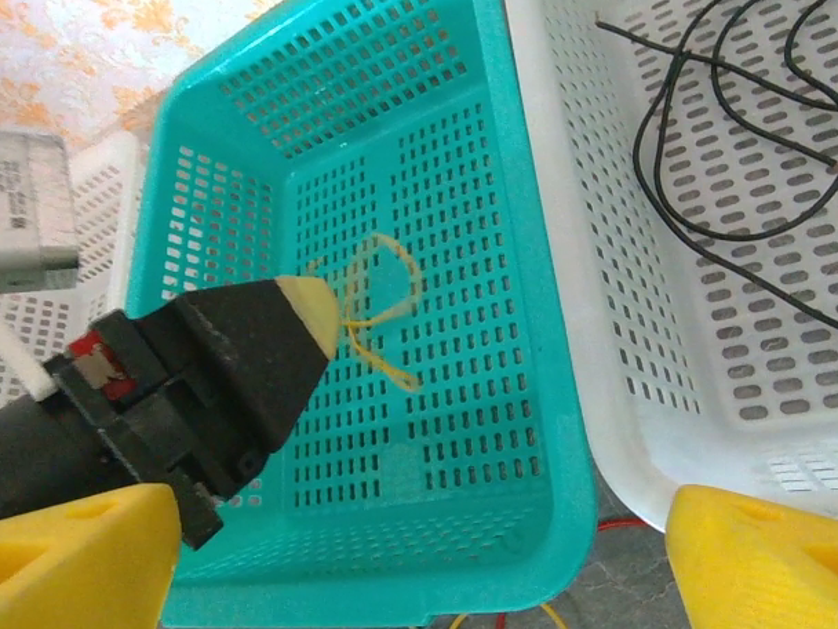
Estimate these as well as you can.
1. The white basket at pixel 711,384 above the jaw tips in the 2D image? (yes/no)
Yes.
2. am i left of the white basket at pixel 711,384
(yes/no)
Yes.
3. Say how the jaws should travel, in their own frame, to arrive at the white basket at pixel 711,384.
Right: 134 millimetres, down: 68 millimetres and forward: 138 millimetres.
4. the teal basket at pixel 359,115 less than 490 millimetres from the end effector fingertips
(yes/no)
Yes.
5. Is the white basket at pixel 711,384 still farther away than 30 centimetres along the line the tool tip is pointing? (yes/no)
No.
